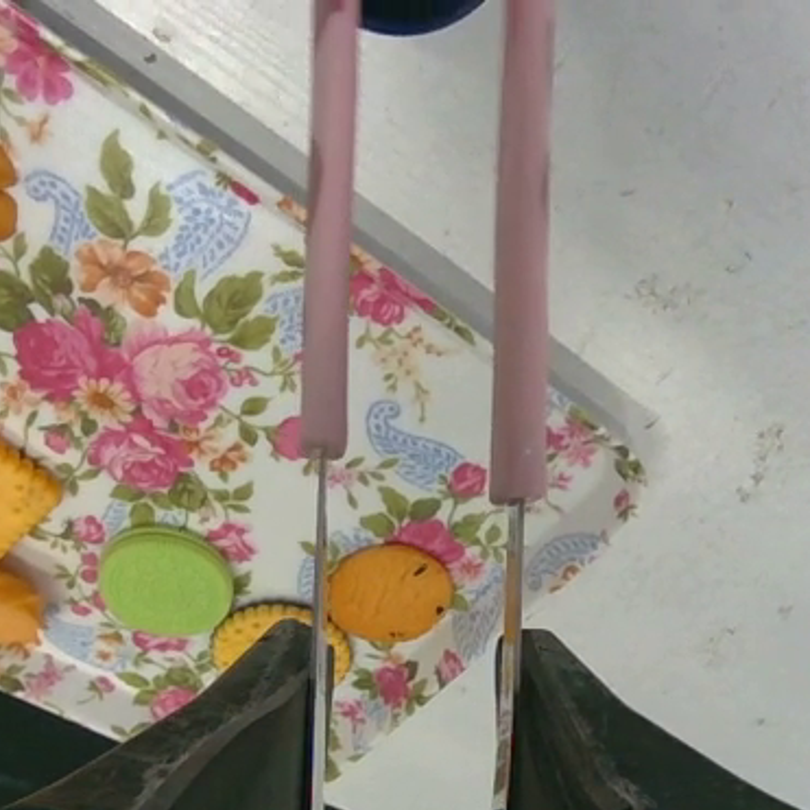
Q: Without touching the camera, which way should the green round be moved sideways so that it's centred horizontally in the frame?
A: Right
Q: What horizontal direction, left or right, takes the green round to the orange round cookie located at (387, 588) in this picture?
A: Right
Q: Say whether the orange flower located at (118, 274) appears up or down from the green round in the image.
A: Up
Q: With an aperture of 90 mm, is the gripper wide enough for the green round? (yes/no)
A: Yes
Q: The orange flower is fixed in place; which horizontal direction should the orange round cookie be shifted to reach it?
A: Left
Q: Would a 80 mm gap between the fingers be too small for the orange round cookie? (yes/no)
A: No
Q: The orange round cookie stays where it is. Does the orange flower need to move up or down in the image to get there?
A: Down
